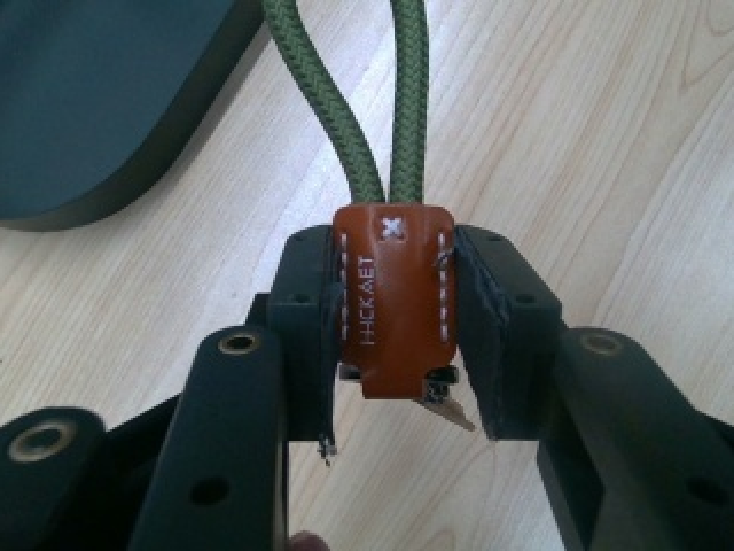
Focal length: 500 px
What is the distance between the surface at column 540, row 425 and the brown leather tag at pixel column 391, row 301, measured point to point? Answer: ~1.4 inches
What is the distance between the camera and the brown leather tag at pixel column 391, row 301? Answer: ~3.9 inches
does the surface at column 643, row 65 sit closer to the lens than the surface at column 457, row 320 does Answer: No
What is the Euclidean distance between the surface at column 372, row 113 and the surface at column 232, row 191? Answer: ~2.9 inches
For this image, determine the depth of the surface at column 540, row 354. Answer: ~3.1 inches
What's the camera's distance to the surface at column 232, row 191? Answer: ~8.9 inches
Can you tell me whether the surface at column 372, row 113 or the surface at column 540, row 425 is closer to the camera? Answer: The surface at column 540, row 425
